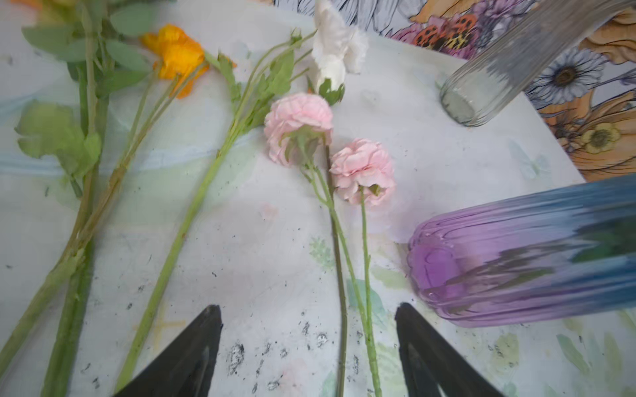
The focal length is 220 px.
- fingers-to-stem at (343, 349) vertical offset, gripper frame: down: 0.115 m
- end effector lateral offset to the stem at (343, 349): right: 0.031 m
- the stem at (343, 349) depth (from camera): 0.194 m
